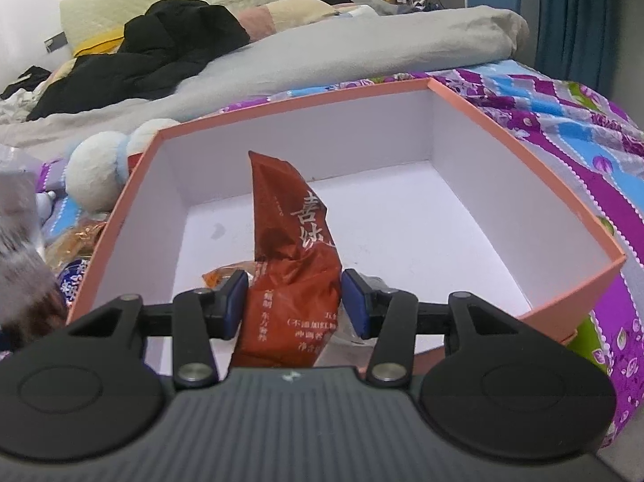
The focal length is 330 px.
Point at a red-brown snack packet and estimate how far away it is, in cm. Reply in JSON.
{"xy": [293, 295], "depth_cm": 12.6}
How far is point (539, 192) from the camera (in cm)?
20.2
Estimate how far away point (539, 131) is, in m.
0.416
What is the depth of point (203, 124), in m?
0.365
